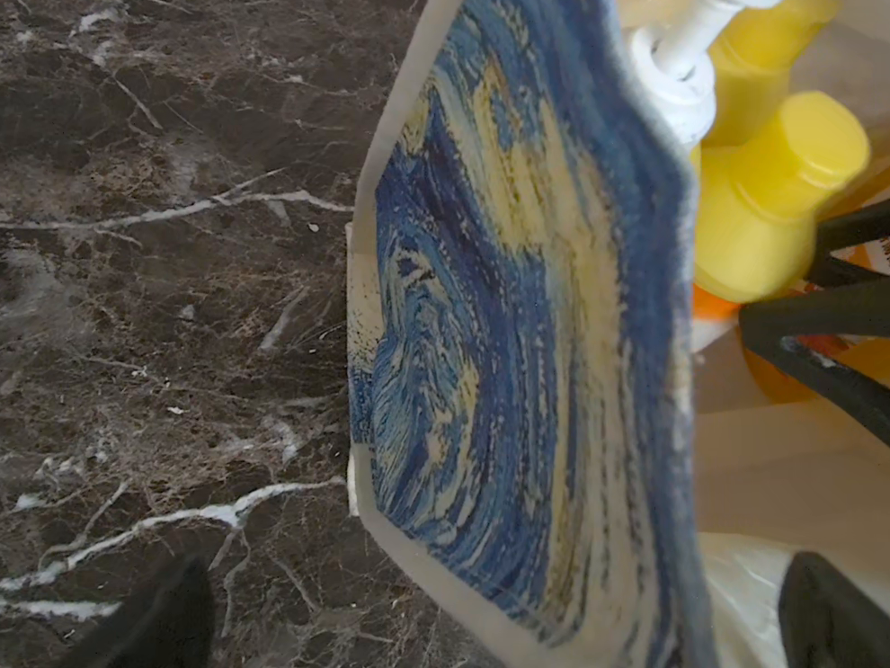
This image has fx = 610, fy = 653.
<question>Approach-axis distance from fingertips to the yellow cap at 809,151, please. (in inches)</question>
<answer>4.0</answer>
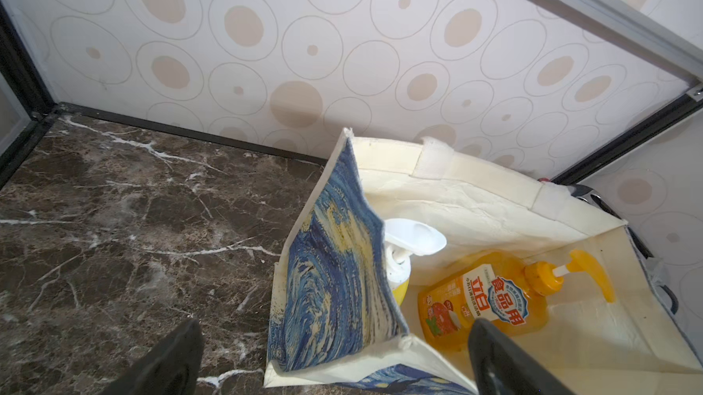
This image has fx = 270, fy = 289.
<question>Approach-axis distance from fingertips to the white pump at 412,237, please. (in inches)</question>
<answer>3.6</answer>
